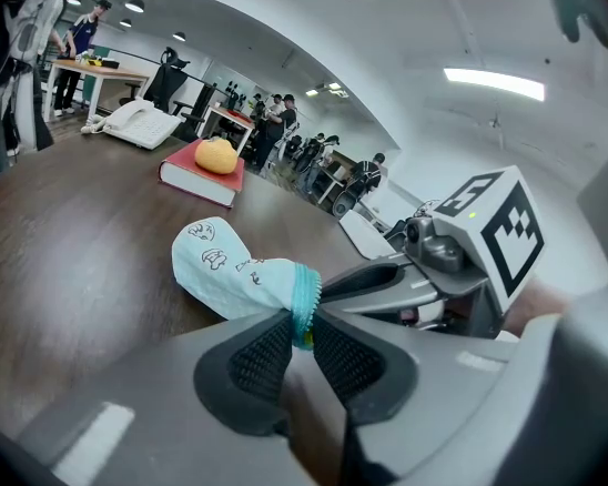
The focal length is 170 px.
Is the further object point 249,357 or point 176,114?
point 176,114

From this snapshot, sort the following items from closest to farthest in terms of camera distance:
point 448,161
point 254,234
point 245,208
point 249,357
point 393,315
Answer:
point 249,357 → point 393,315 → point 254,234 → point 245,208 → point 448,161

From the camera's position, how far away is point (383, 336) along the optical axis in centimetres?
6.9

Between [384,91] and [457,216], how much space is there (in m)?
3.524

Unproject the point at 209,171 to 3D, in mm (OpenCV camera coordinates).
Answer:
(-215, -159, 329)

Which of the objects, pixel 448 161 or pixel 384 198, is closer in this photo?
pixel 448 161

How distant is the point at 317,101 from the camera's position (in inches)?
171.08

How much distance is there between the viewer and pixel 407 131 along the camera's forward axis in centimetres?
265.8

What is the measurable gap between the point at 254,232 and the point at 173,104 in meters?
2.573

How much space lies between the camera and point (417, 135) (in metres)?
2.723

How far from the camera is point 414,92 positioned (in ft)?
6.979

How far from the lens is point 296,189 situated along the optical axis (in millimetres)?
3817

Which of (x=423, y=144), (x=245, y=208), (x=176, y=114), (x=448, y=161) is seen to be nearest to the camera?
(x=245, y=208)

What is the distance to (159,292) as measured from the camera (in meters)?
0.156

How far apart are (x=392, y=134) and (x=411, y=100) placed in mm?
823

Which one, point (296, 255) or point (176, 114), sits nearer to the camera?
point (296, 255)

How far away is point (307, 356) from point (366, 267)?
154 millimetres

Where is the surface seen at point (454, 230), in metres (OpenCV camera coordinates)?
(0.111, -0.008, 0.099)

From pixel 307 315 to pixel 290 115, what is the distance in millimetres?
3371

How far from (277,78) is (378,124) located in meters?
3.641

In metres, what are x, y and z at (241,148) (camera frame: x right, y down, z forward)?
(-1.063, -1.588, 2.467)

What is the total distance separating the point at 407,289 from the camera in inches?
4.16

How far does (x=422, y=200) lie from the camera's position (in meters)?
2.573
